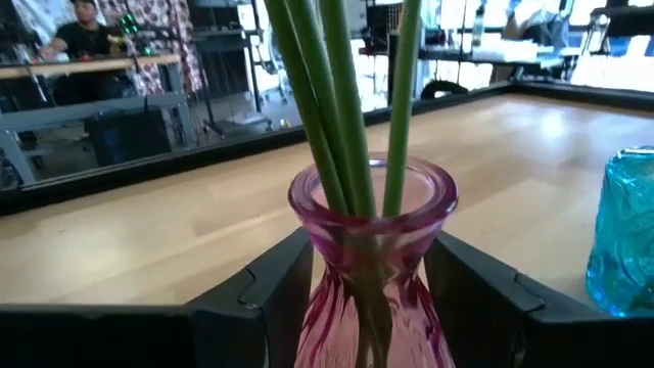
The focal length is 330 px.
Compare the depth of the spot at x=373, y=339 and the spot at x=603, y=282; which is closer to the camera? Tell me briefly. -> Should be the spot at x=373, y=339.
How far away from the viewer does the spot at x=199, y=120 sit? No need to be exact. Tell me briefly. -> 3210 mm, roughly.
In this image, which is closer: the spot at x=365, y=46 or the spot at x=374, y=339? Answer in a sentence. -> I'd say the spot at x=374, y=339.
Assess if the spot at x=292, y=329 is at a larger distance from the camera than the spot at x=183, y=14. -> Nope.
